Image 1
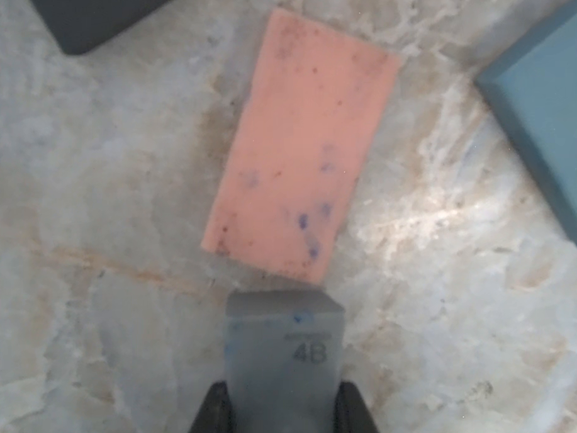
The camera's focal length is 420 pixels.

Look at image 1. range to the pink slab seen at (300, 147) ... 7.8 cm
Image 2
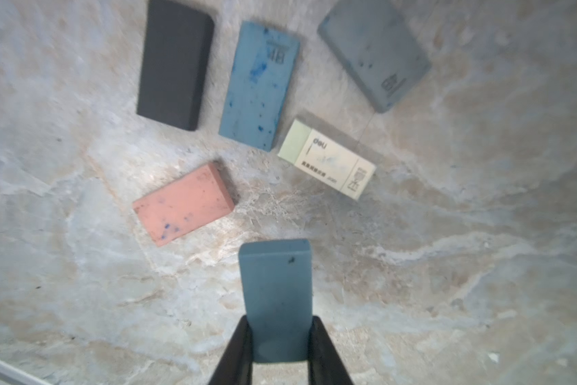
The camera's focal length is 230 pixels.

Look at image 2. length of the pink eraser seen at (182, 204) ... 4.6 cm
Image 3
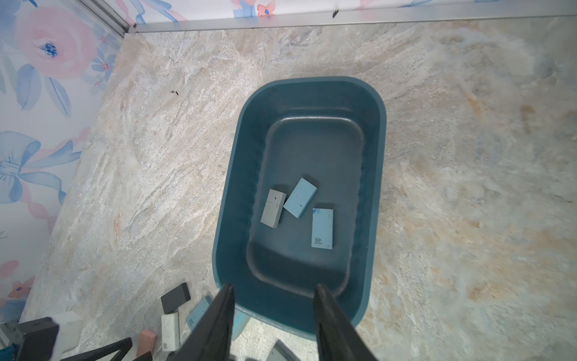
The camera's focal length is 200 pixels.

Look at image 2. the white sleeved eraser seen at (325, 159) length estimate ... 4.2 cm
